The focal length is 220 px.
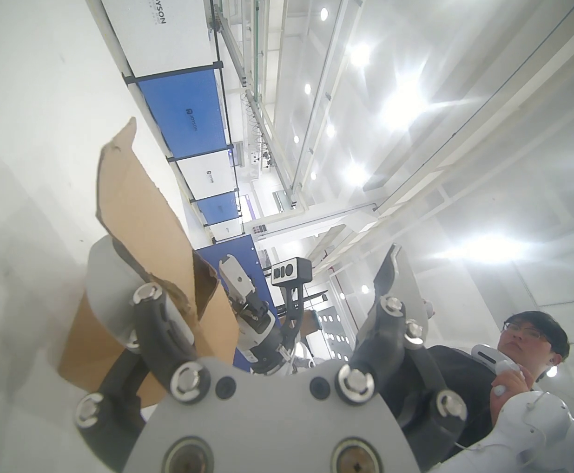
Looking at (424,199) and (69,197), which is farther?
(424,199)

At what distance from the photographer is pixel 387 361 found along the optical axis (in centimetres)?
7.2

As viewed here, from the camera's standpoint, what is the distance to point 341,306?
770.5 cm

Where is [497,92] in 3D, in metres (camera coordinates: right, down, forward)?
(3.371, -2.306, 3.345)

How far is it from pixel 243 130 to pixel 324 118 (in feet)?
8.54

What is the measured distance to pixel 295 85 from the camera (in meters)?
5.59

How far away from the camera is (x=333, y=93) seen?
450.2 cm

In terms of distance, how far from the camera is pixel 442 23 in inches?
121.63

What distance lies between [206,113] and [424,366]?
3.72m

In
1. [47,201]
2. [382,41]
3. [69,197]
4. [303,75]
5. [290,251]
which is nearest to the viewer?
[47,201]

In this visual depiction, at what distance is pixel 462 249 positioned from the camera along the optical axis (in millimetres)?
4752

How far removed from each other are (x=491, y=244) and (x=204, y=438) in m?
5.76

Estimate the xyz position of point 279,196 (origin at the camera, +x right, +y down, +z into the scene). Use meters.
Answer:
(-0.235, -1.266, 7.051)

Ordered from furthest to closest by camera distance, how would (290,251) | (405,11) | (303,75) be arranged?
(290,251) > (303,75) > (405,11)

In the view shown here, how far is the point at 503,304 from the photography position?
4.21 m

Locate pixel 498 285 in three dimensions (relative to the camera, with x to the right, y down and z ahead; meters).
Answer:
(4.101, 0.956, 4.240)

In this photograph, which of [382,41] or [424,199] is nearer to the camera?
[382,41]

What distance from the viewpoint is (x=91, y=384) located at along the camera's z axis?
0.11m

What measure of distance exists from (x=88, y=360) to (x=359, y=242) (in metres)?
7.68

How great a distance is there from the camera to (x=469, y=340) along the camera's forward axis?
4.85 metres

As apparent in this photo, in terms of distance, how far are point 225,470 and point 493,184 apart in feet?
18.45

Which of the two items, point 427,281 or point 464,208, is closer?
point 464,208

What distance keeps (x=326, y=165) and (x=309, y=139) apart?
2.735ft
